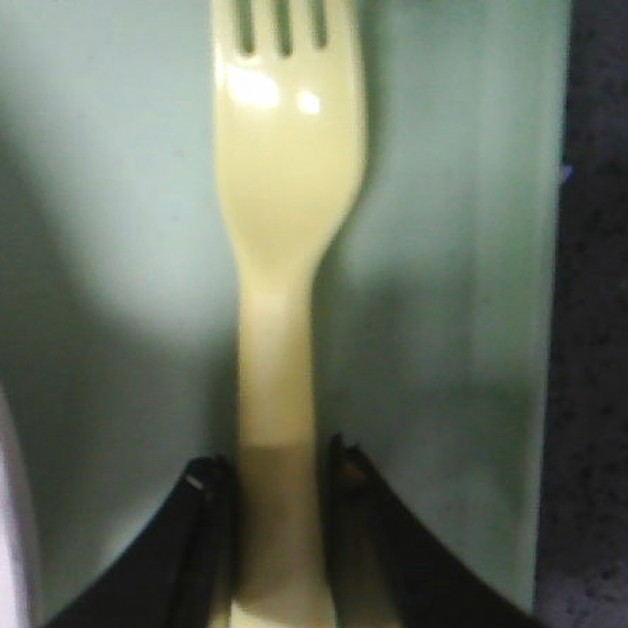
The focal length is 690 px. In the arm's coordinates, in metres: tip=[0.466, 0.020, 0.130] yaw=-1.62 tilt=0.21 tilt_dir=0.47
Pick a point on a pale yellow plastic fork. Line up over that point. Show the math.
Pale yellow plastic fork: pixel (285, 184)
Spot straight below the gripper: (283, 509)
Gap right in the picture ≈ 0.002 m
Gap up in the picture ≈ 0.054 m
Picture right, in the arm's axes = (cos(yaw), sin(yaw)) = (cos(-1.62), sin(-1.62)) = (-0.049, -0.999)
Picture up, in the arm's axes = (-sin(yaw), cos(yaw)) = (0.999, -0.049)
Move = gap right · picture right + gap up · picture up = 0.002 · (-0.049, -0.999) + 0.054 · (0.999, -0.049) = (0.054, -0.005) m
New position = tip + move = (0.466, 0.020) + (0.054, -0.005) = (0.520, 0.015) m
Distance to move = √(0.054² + (-0.005)²) = 0.054 m
Already lined up (within 0.02 m)? 0.054 ≥ 0.02, so no
